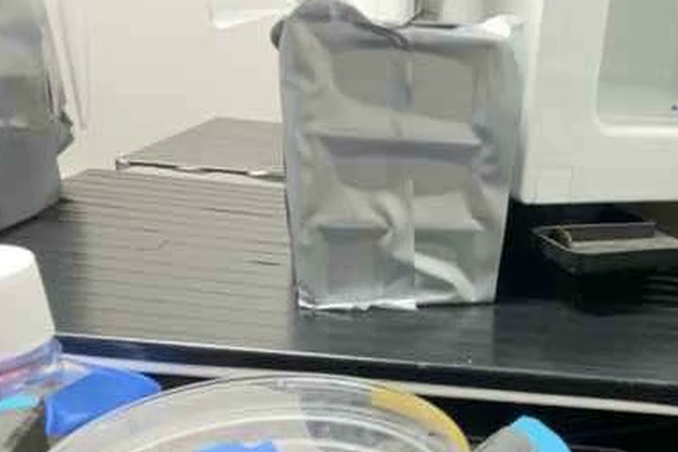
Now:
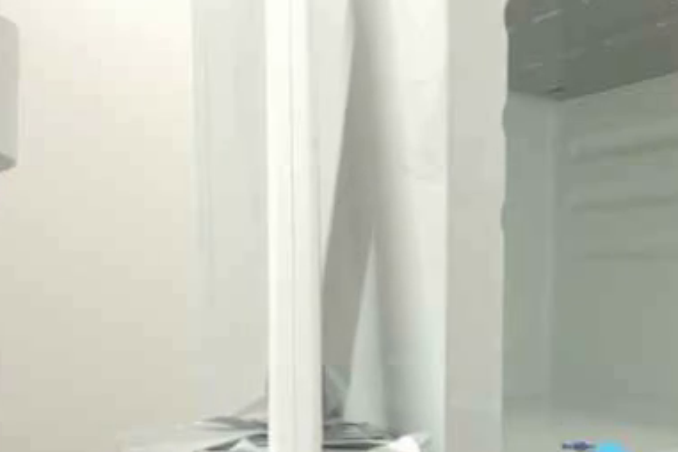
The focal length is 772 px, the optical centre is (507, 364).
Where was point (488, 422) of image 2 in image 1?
[591, 24]
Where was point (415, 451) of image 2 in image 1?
[505, 32]
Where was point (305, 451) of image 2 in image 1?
[388, 4]
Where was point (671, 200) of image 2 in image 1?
out of view
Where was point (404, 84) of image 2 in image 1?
out of view
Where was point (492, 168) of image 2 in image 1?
out of view
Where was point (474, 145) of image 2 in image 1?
out of view
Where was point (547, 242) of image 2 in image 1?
out of view
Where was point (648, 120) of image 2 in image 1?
out of view
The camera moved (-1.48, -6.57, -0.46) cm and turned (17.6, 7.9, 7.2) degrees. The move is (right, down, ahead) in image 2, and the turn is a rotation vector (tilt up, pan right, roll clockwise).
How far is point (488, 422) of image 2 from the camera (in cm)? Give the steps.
In image 1: (591, 24)
Lens distortion: small
With the camera's turn undone = (591, 24) rotated by (-17.6, -7.9, -7.2) degrees = (456, 280)
Parallax in y = 280 − 422 = -142 px
Pixels from centre = 280 − 364 = -84 px
Depth = (focal length × move down − pixels from centre × move ahead) ÷ parallax = (772 × (-6.57) − (-84) × (-0.46)) ÷ (-142) = (-5072.04 − 38.64) ÷ (-142) = -5110.68 ÷ (-142) = 36.0 cm
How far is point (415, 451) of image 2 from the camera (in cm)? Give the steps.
In image 1: (505, 32)
Lens distortion: small
With the camera's turn undone = (505, 32) rotated by (-17.6, -7.9, -7.2) degrees = (377, 294)
Parallax in y = 294 − 451 = -157 px
Pixels from centre = 294 − 364 = -70 px
Depth = (focal length × move down − pixels from centre × move ahead) ÷ parallax = (772 × (-6.57) − (-70) × (-0.46)) ÷ (-157) = (-5072.04 − 32.2) ÷ (-157) = -5104.24 ÷ (-157) = 32.5 cm
